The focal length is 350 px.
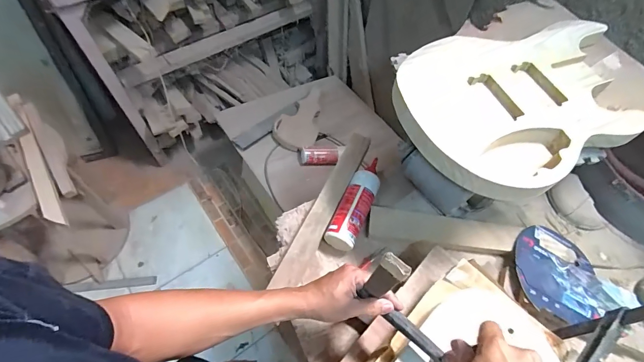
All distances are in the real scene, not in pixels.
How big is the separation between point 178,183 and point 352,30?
1049mm

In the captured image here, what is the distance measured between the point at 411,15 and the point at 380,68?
9.21 inches

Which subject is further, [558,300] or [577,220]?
[577,220]

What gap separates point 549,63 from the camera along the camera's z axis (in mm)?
632

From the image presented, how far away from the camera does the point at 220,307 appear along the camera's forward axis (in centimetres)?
44.2

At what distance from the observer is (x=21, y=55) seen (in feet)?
4.233

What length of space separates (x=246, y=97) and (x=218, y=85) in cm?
12.9

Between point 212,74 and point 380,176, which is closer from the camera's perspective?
point 380,176

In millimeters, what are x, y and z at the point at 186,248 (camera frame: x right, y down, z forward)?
(-588, 291, 1498)

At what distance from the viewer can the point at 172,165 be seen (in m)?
1.639

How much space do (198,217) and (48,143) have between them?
0.642 meters

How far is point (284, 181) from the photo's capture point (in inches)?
50.50

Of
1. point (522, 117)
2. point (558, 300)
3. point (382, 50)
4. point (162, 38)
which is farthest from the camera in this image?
point (382, 50)

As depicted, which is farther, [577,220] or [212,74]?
[212,74]

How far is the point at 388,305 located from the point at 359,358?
0.154m

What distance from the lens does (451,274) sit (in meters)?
0.593

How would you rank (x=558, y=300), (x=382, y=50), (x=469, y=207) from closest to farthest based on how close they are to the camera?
(x=558, y=300) → (x=469, y=207) → (x=382, y=50)

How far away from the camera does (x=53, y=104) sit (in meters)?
1.420

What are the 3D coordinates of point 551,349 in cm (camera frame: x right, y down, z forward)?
(35.7, 26.3, 53.8)

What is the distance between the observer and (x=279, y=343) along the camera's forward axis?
128.4 cm

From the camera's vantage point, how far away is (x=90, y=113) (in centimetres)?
150.5

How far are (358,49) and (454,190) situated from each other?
114.2cm

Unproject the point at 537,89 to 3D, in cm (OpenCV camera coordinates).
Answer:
(37.7, -16.0, 60.5)
